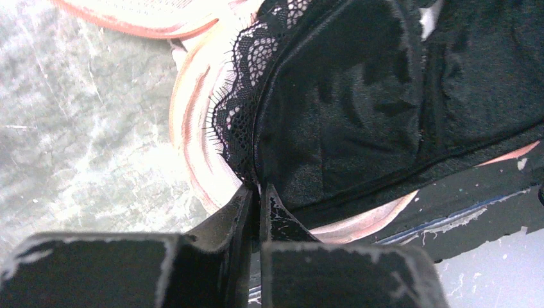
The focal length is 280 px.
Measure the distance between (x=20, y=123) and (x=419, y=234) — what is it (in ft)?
1.012

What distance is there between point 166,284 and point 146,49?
0.159m

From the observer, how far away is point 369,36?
0.498 ft

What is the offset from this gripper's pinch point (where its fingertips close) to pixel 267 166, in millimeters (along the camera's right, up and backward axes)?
(4, 11, -15)

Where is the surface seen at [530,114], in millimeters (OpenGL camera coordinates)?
(164, 26, -173)

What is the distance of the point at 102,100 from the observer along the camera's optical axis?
0.540 ft

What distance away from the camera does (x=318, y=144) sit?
6.87 inches

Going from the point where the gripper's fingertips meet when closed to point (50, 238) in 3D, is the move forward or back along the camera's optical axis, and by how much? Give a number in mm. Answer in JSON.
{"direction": "back", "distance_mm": 115}

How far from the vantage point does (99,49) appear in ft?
0.505

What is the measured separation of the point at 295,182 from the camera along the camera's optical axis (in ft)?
0.584

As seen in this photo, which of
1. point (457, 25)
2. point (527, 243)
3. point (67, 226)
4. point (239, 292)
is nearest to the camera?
point (239, 292)

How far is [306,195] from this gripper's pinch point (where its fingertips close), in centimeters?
4.5

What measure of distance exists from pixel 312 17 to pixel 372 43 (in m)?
0.039

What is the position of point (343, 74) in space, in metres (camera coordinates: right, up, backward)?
(0.042, 0.047, -0.160)

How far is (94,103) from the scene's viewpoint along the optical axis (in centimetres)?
16.4

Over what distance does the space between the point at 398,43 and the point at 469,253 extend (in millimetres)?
237

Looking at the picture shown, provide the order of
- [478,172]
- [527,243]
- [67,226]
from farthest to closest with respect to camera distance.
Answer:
[527,243], [478,172], [67,226]

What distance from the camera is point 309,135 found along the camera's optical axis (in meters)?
0.171

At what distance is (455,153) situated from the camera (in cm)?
18.3

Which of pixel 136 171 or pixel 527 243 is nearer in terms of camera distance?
pixel 136 171

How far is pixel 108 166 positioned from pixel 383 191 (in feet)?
0.608

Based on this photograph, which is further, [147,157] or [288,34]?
[147,157]

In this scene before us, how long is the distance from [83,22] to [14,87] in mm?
55

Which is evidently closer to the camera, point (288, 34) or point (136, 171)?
point (288, 34)

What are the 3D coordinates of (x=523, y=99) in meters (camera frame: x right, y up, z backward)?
(0.158, 0.035, -0.172)

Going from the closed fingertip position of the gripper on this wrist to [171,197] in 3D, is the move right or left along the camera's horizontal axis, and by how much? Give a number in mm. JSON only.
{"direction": "left", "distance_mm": 65}

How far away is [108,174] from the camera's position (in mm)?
183
